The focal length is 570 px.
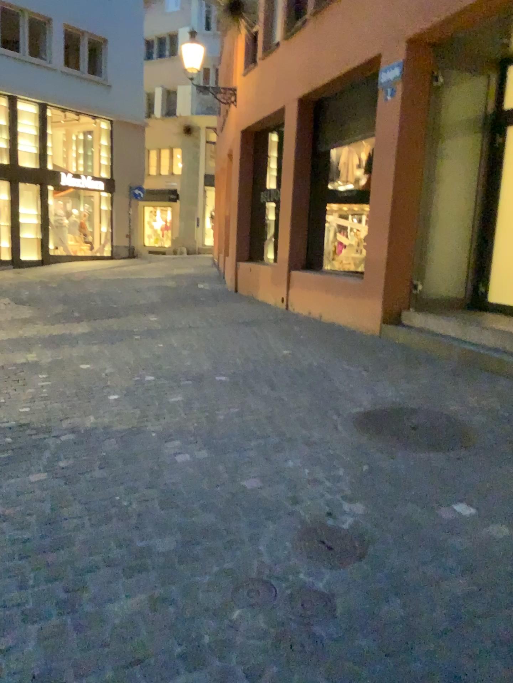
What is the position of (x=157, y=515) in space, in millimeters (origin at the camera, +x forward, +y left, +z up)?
(2428, 420, -778)

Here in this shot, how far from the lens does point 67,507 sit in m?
2.48

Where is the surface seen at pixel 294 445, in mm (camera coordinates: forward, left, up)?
(3176, -216, -628)

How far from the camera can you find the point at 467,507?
99.0 inches

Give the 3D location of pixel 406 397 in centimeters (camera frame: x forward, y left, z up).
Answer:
(404, -108, -46)

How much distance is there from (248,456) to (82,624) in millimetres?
1374

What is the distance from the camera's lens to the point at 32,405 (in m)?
3.89

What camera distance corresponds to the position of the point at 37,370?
4895 mm

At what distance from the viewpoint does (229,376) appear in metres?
4.62

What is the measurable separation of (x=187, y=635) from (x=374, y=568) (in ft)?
2.39

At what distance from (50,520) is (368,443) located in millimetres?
1735

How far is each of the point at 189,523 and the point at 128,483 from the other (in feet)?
1.60

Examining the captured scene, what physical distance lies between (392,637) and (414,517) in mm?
755

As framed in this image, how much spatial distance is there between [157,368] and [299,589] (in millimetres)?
3164

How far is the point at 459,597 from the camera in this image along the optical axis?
1.90 m

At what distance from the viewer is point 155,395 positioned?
4148 mm

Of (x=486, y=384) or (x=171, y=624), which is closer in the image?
(x=171, y=624)

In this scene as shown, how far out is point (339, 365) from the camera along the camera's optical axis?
4984mm

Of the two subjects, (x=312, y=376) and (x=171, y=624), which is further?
(x=312, y=376)

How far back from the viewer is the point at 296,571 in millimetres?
2062
